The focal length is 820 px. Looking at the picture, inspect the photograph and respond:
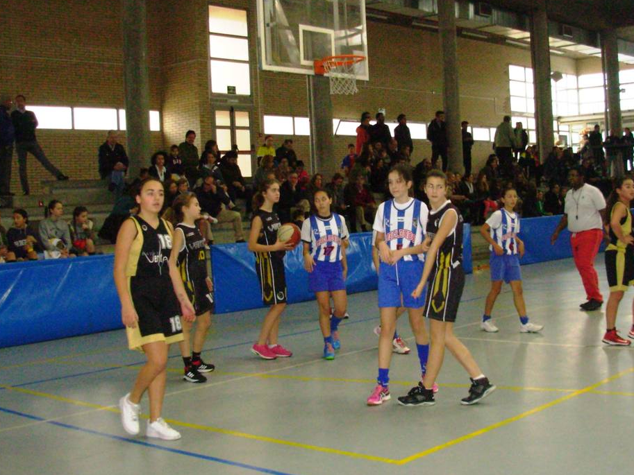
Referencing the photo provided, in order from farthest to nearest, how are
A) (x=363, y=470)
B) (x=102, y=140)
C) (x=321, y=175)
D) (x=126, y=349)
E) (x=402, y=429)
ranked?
(x=102, y=140) → (x=321, y=175) → (x=126, y=349) → (x=402, y=429) → (x=363, y=470)

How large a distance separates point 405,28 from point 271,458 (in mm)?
29485

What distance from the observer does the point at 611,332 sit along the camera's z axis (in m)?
8.58

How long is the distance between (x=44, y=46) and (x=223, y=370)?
17445 millimetres

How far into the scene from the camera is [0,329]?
35.1 feet

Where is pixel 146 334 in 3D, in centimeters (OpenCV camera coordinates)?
(-116, 66, 563)

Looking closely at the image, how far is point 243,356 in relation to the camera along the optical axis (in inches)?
360

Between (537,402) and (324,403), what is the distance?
5.54 ft

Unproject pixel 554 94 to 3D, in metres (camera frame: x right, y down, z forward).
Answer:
(12.44, -7.50, 42.34)

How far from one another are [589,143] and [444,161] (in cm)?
670

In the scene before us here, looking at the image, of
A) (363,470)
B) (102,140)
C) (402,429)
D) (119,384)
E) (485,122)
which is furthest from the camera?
(485,122)

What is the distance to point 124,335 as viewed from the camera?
37.2ft

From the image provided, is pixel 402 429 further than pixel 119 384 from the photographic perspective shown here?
No

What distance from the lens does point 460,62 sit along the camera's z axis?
114 ft

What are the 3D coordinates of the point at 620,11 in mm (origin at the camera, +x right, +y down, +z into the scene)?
(11883, -8869, 31541)

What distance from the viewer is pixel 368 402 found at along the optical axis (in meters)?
6.47

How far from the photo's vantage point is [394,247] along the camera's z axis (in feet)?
21.3

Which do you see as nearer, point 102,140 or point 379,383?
point 379,383

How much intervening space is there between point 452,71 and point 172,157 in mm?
10471

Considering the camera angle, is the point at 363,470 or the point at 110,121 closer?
the point at 363,470

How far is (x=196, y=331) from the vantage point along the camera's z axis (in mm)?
8168

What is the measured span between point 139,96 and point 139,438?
12.5m

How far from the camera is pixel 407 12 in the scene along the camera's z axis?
30.6 metres
